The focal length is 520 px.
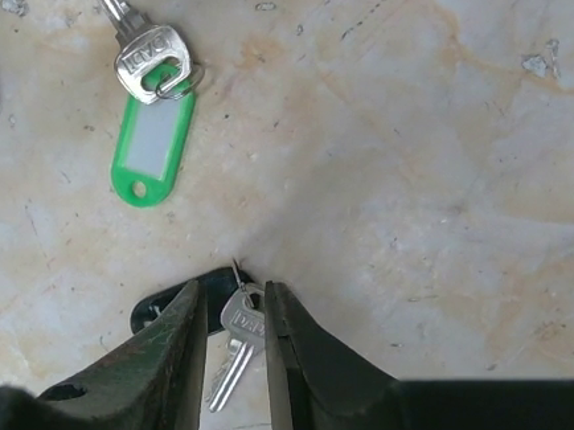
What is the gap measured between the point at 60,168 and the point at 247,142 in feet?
0.222

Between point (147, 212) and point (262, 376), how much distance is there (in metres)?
0.072

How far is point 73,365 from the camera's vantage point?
0.191 metres

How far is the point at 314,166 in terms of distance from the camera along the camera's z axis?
0.570 feet

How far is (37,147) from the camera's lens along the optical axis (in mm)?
177

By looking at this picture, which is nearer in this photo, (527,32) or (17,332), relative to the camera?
(527,32)

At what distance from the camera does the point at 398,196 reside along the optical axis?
0.174m

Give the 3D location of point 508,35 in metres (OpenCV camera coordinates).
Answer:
(0.068, -0.055, 0.164)

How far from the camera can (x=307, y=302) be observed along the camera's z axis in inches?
7.18

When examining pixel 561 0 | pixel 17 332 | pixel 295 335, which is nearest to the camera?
pixel 295 335

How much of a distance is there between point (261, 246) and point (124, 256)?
0.162 ft

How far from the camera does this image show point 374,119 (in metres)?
0.170

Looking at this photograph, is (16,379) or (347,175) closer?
(347,175)

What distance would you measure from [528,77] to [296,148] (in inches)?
2.95

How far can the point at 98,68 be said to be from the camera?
0.171m

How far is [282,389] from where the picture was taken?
0.095m

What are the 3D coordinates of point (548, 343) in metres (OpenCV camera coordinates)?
(0.088, 0.044, 0.181)

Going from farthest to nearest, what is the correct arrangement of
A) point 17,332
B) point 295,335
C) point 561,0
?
point 17,332
point 561,0
point 295,335

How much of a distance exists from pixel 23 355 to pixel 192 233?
8.4cm

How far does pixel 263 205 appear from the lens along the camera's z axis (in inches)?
6.96

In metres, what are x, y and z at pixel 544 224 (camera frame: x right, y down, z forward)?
(0.083, 0.003, 0.173)

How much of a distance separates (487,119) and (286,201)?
0.227 ft

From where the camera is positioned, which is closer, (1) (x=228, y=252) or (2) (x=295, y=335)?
(2) (x=295, y=335)
